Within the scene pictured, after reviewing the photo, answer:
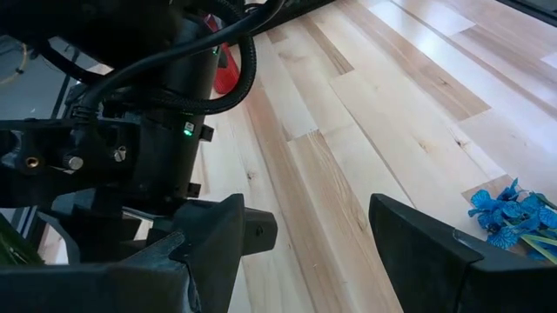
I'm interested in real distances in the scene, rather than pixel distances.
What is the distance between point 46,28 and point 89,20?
0.055ft

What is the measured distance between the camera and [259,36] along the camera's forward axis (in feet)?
1.777

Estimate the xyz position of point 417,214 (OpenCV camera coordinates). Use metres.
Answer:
(0.042, 0.017, 0.086)

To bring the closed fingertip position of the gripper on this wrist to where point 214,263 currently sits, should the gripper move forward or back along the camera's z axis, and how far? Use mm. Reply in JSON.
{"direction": "back", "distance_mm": 37}

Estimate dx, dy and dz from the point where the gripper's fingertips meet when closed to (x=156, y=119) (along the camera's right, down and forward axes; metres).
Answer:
(-0.076, -0.040, 0.039)

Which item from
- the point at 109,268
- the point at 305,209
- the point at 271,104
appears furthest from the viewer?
the point at 271,104

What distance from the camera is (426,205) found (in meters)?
0.263

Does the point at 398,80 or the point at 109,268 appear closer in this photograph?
the point at 109,268

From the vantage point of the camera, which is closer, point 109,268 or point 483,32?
point 109,268

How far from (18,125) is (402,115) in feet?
1.100

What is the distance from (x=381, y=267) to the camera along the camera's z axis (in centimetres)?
24.2

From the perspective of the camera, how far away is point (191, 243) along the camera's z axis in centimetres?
6.7

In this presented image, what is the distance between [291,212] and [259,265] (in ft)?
0.203

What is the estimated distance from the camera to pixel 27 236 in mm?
373

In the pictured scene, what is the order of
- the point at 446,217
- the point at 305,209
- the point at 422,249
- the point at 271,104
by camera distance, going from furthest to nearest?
the point at 271,104 > the point at 305,209 > the point at 446,217 > the point at 422,249

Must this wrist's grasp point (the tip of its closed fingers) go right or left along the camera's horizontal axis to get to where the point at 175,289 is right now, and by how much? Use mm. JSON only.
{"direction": "left", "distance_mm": 30}

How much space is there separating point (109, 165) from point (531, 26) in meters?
0.495

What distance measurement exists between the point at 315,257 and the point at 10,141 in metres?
0.229

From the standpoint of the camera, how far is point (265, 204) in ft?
1.028

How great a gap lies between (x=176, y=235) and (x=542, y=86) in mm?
399

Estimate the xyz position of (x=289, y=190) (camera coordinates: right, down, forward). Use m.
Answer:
(0.009, 0.035, 0.315)

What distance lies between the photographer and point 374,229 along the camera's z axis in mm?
102

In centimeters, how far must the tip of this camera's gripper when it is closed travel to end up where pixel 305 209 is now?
19.0

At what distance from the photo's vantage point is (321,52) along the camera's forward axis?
452mm

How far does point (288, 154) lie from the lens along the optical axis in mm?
346

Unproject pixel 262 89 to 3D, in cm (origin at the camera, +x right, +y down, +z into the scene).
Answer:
(-2.9, -10.7, 43.7)

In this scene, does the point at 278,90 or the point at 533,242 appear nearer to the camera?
the point at 533,242
